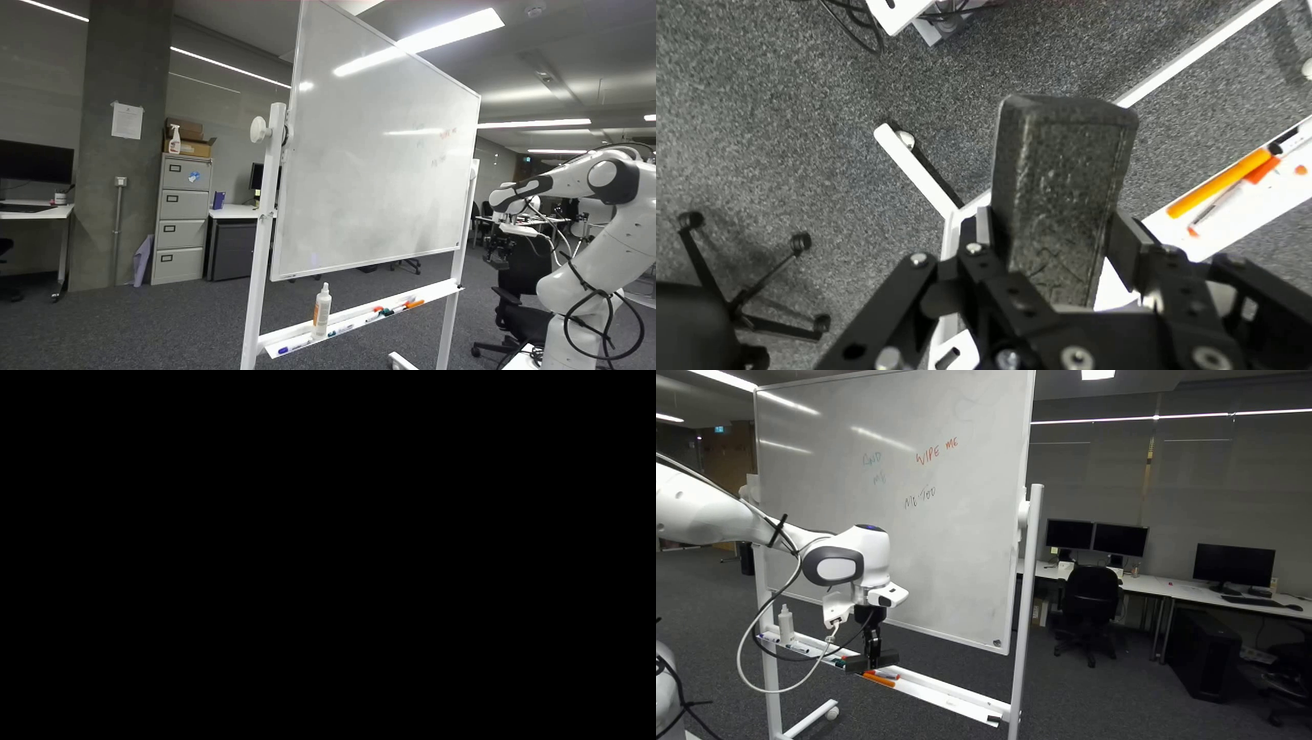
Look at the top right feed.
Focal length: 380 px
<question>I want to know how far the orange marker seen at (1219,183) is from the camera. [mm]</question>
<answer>482</answer>
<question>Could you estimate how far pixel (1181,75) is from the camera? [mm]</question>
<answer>1171</answer>
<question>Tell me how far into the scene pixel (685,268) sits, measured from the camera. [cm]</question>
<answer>138</answer>
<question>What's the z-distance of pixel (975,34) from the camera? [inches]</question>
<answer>44</answer>
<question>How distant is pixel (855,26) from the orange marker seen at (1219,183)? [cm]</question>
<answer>104</answer>
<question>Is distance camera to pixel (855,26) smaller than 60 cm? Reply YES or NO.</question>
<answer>NO</answer>
